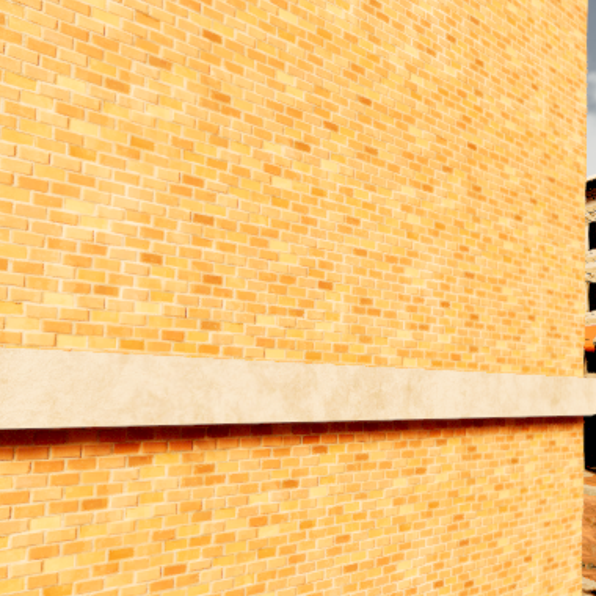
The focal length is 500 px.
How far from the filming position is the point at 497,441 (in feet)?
13.8

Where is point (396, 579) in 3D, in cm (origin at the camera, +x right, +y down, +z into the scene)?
(75, 216, 355)

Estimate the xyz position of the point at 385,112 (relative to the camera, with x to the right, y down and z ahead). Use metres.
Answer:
(0.71, -1.42, 4.05)

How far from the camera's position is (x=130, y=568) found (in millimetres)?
2802

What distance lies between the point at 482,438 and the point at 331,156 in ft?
8.68

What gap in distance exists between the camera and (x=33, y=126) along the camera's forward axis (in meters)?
2.94

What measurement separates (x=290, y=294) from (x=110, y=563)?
191 cm

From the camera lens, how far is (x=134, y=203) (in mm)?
3109

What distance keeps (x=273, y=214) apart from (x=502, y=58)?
299 cm

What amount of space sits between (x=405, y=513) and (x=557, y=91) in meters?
4.51

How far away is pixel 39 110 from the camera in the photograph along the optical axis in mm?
2968

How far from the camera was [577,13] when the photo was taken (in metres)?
5.49

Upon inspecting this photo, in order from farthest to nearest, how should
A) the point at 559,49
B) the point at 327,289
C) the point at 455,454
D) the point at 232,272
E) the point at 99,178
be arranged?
the point at 559,49, the point at 455,454, the point at 327,289, the point at 232,272, the point at 99,178

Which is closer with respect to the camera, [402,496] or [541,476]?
[402,496]

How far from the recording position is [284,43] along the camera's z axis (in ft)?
12.2

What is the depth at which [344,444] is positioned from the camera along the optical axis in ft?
11.5

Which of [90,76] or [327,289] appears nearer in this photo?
[90,76]

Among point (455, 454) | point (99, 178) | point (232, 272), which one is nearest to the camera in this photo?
point (99, 178)

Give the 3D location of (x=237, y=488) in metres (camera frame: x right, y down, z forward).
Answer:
(-0.36, 1.21, 3.13)

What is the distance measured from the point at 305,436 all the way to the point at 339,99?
245cm

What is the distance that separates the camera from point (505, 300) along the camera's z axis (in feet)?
14.6

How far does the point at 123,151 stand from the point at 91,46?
1.84ft

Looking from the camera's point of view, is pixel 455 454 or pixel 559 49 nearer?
pixel 455 454
